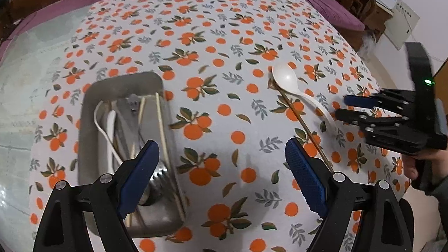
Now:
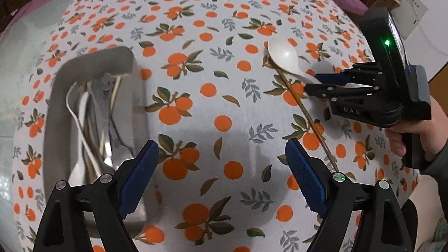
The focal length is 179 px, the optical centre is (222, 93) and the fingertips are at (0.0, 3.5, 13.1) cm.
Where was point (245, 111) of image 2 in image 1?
[255, 127]
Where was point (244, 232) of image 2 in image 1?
[259, 226]
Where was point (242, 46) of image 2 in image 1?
[249, 70]
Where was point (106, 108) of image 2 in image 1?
[135, 125]
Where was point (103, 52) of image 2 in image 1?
[130, 76]
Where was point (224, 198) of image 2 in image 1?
[241, 198]
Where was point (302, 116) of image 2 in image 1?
[302, 130]
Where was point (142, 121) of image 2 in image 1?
[171, 137]
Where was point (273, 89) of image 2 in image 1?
[277, 108]
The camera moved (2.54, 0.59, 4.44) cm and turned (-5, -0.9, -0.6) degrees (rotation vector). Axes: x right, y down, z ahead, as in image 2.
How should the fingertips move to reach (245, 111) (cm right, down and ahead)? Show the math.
In image 1: (255, 127)
Lens distortion: too large to triangulate
Estimated depth: about 22.4 cm
Right of the camera = (x - centre x) * depth / focal length = (245 - 222) * 22.4 / 179 = 2.9 cm
Down from the camera = (y - centre y) * depth / focal length = (111 - 93) * 22.4 / 179 = 2.3 cm
From the fingertips = (right, down, depth) - fingertips = (2.9, 2.3, 22.4) - (0.0, 3.5, 13.1) = (2.9, -1.2, 9.3) cm
If I closed now, would that point be between the fingertips? no
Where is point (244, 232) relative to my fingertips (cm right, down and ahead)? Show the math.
In image 1: (259, 226)
Lens distortion: significant, but it mostly cancels in the depth
Without the rotation = (259, 226) rotated by (5, 0.9, 0.6) degrees = (258, 204)
Shift in y = 204 - 232 = -28 px
Pixels from centre = 204 - 93 = 111 px
Depth = (focal length * move down - pixels from centre * move ahead) / shift = (179 * 0.59 - 111 * 4.44) / (-28) = (105.61 - 492.84) / (-28) = -387.23 / (-28) = 13.8 cm
Right of the camera: about 2.1 cm
Down from the camera: about 14.0 cm
From the fingertips = (right, down, depth) - fingertips = (2.1, 14.0, 13.8) - (0.0, 3.5, 13.1) = (2.1, 10.5, 0.7) cm
If I closed now, would that point be between the fingertips? no
